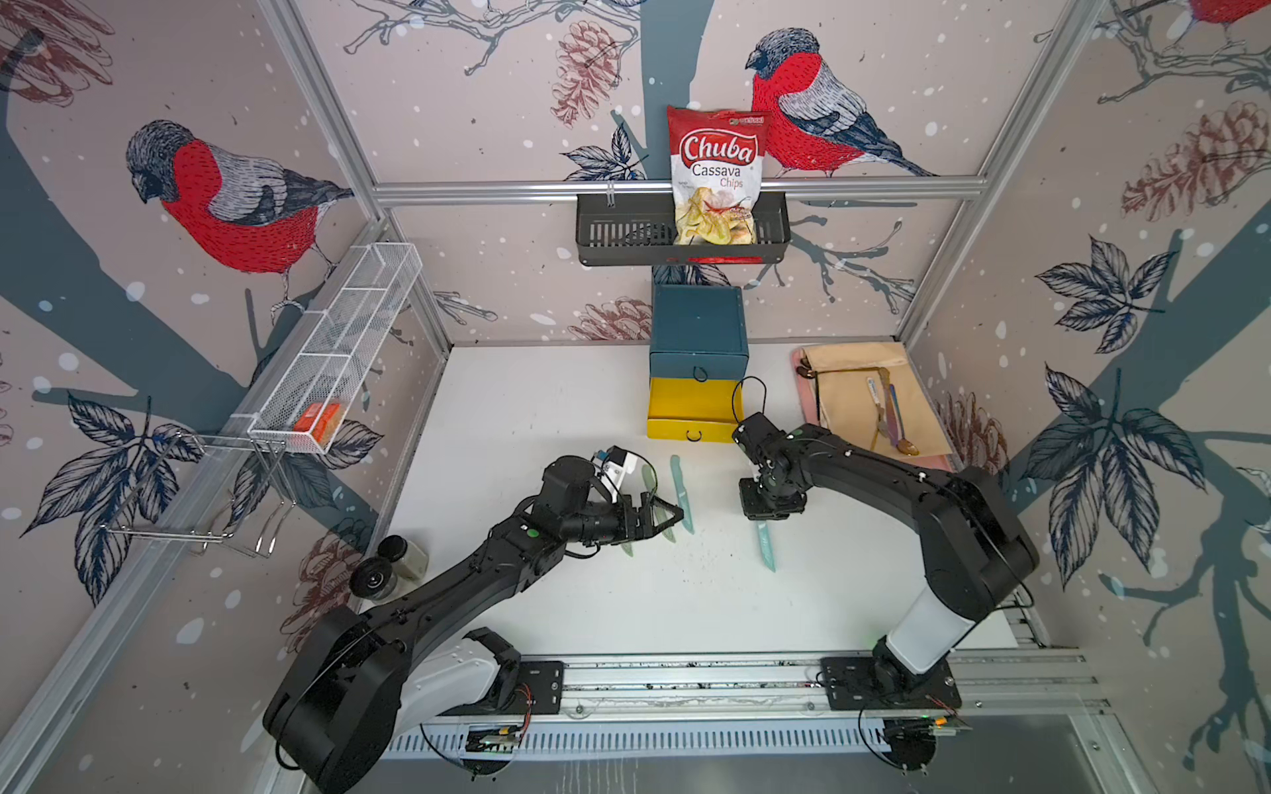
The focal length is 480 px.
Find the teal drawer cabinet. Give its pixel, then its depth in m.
(701, 331), 0.945 m
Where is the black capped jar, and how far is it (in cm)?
(395, 548), 79.1 cm
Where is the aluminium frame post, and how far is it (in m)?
(356, 158), 0.879 m
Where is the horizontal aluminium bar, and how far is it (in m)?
(381, 184), 0.944 m
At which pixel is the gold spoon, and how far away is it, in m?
(907, 446), 1.007 m
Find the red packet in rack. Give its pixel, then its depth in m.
(318, 419), 0.649 m
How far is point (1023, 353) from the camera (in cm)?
88.3
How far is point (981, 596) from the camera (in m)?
0.456
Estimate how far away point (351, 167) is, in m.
0.886
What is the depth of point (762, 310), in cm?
122.6
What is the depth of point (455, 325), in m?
1.230
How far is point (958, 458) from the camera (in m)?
1.065
